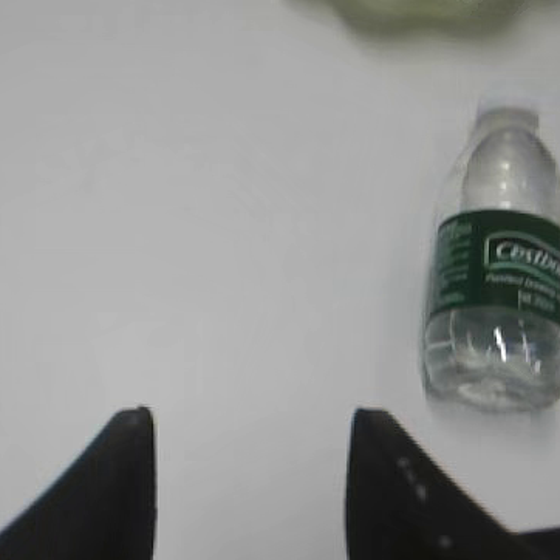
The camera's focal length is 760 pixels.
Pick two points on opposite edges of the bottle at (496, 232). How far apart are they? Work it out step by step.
Actual span ≈ 15.3 cm
Opposite edges: (496, 101), (496, 409)
Span in the image = 409 − 101 = 308 px
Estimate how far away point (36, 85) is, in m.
0.46
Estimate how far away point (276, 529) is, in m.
0.32
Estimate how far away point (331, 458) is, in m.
0.34
